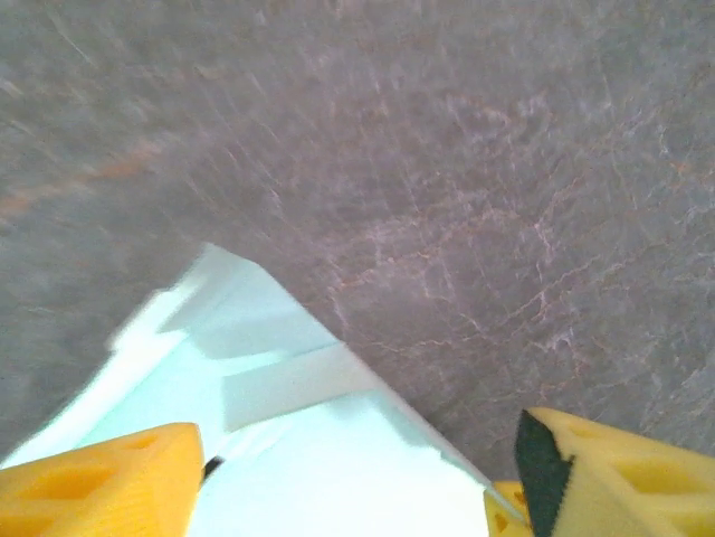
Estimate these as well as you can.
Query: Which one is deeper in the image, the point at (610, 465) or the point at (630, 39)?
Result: the point at (630, 39)
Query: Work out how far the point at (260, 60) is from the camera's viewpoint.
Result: around 0.232 m
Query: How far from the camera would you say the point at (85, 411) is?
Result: around 0.183 m
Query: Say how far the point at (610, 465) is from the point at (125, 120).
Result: around 0.226 m
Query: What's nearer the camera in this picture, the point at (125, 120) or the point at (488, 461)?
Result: the point at (125, 120)
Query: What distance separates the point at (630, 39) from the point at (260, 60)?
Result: around 0.290 m
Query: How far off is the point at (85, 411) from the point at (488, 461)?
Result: around 0.211 m
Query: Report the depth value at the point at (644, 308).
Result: around 0.310 m
